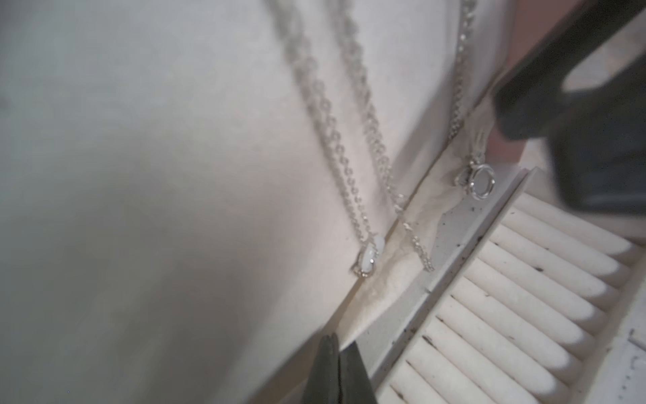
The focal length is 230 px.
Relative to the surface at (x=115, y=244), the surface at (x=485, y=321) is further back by 11.7 cm.
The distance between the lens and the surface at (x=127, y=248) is 4.4 cm.
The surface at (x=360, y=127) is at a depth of 6.4 cm.
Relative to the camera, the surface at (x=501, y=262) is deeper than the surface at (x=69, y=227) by 13.6 cm.
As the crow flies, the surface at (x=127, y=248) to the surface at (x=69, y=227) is 0.9 cm.
